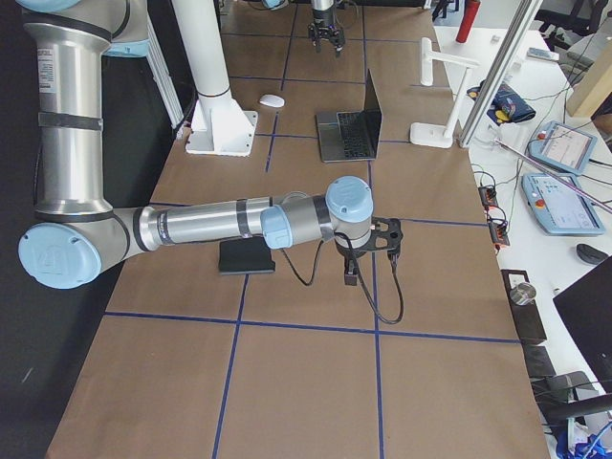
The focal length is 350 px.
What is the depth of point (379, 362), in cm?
95.8
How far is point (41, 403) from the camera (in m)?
0.946
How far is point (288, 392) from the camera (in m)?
0.917
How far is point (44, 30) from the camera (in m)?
0.512
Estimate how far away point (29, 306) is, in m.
0.864
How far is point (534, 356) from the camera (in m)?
1.035
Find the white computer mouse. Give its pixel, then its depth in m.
(266, 99), 1.597 m
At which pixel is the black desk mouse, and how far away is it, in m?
(594, 256), 1.248 m
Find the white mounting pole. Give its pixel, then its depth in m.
(220, 125), 1.376 m
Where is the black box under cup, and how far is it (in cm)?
(529, 325), 105.7 cm
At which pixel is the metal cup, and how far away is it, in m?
(521, 294), 1.081 m
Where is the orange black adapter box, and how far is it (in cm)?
(489, 196), 138.0 cm
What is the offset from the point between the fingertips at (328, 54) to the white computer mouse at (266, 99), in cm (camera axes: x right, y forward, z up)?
-26.5, 24.6, -8.9
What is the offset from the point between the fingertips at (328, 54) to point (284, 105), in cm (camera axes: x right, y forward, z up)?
-18.2, 23.2, -12.0
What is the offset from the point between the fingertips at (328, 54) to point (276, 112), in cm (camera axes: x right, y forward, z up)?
-21.5, 21.3, -15.6
